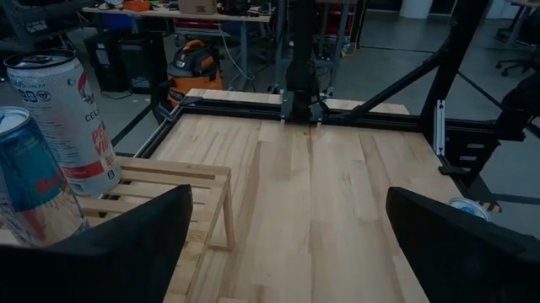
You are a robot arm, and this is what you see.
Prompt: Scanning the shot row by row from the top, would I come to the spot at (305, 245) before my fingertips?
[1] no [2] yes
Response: 1

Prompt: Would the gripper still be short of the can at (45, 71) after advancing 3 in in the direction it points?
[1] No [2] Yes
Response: 2

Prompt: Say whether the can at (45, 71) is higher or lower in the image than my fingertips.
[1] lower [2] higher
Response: 2

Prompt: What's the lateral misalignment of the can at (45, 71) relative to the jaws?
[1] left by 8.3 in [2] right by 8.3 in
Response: 1

